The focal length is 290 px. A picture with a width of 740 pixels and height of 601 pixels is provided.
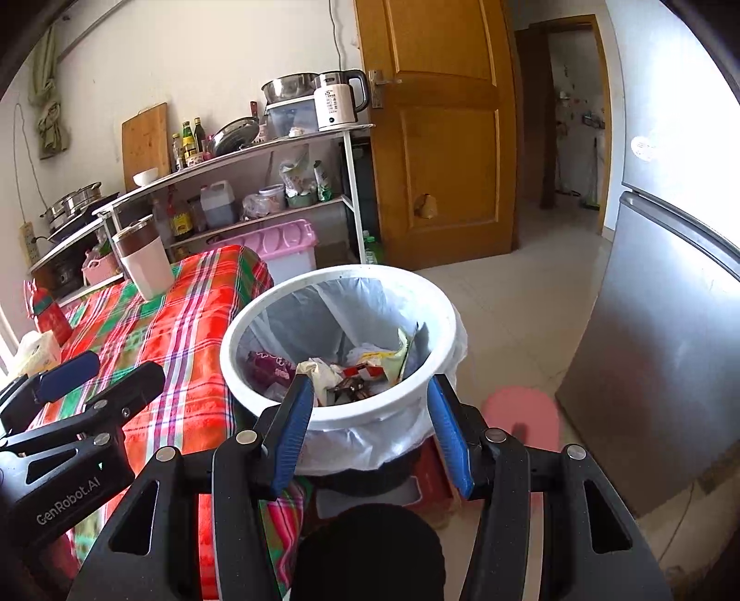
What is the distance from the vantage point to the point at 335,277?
38.0cm

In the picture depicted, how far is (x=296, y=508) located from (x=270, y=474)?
8.12 inches

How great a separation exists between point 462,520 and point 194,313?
639 millimetres

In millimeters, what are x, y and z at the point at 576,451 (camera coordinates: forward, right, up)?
(60, 62, -42)

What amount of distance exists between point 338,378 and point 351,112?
3.107 ft

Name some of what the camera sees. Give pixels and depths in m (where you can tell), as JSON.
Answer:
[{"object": "pink stool", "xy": [521, 416], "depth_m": 0.509}, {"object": "grey refrigerator", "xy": [662, 333]}]

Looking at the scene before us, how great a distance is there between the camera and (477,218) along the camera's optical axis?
52.14 inches

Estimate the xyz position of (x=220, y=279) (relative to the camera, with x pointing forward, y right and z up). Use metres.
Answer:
(0.413, -0.236, 0.051)

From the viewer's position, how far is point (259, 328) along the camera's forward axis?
33.0 cm

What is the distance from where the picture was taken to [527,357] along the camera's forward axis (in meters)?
0.858

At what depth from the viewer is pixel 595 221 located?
2.011 meters

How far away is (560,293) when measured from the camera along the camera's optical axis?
114.1 centimetres

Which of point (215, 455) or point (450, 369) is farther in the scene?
point (450, 369)

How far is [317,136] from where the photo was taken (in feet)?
2.968

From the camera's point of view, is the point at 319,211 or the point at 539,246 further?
the point at 539,246

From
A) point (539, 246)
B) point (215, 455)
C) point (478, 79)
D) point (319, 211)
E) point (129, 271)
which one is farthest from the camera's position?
point (539, 246)

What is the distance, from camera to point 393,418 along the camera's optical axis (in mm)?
202

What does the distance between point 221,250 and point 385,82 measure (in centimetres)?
92.7
